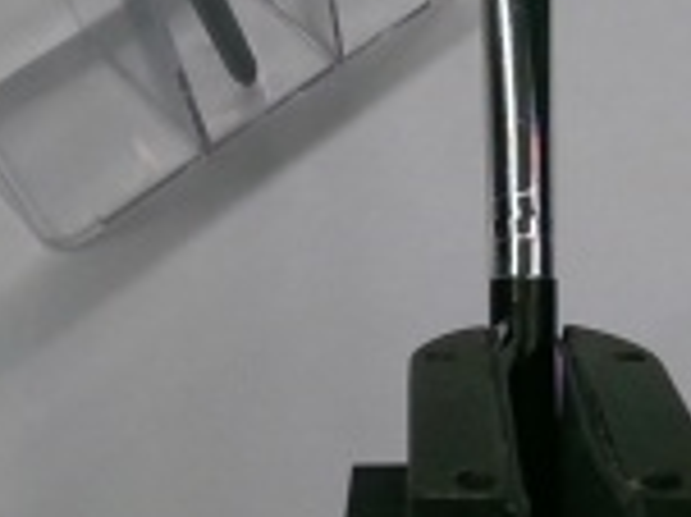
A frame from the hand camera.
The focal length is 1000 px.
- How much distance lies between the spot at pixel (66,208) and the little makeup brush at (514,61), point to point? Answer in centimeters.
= 15.9
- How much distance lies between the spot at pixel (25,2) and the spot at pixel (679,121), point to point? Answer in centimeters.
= 14.7
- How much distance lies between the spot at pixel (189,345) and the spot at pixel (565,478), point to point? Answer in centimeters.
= 14.5
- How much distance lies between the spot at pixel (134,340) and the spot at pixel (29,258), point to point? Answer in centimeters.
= 3.6
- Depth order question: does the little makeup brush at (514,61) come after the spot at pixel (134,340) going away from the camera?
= No.
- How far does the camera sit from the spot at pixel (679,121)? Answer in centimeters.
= 23.8
